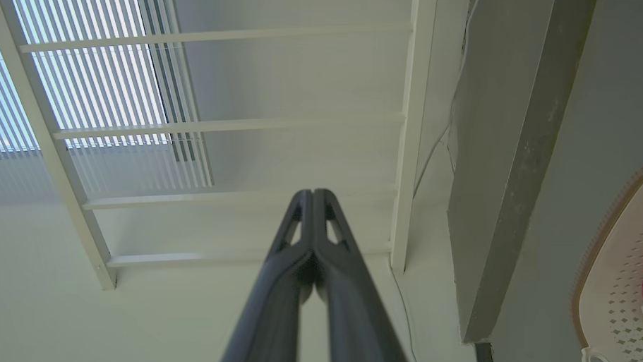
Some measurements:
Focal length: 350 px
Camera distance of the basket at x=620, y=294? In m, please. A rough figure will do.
0.44
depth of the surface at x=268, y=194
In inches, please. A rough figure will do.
34
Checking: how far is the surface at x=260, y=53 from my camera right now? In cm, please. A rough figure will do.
92
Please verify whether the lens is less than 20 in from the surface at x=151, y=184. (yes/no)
no
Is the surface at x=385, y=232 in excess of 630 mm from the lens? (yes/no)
yes
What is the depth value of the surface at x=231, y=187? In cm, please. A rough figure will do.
107
